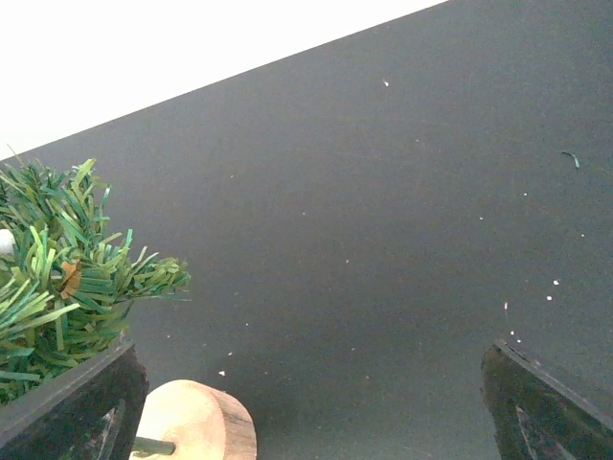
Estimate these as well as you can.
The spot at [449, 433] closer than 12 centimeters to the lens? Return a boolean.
false
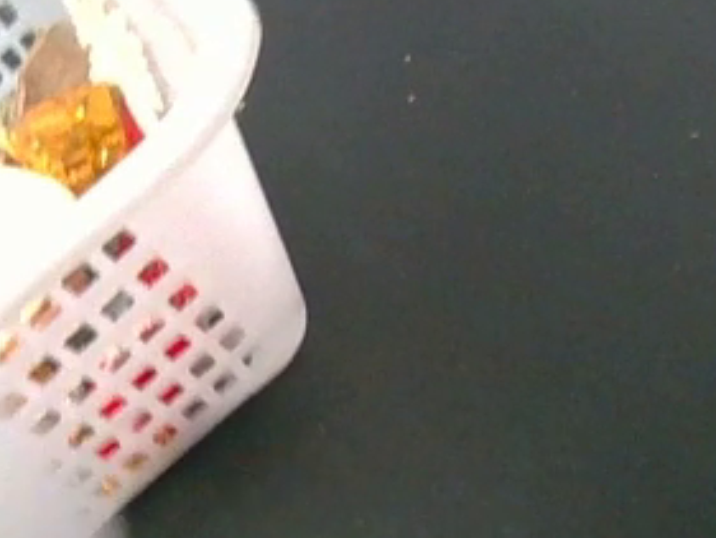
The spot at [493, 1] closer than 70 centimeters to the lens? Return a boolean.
true
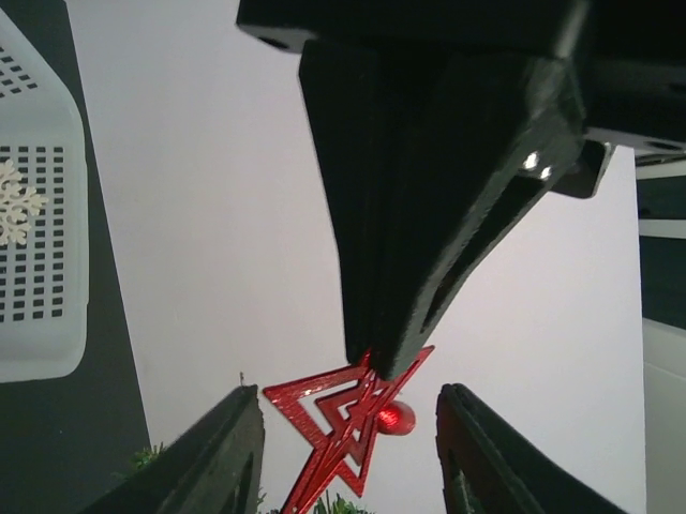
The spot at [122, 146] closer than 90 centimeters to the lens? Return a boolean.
true
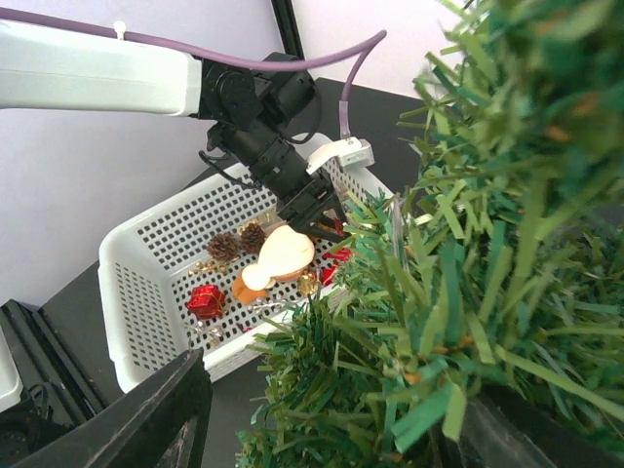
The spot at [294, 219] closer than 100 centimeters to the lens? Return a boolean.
true
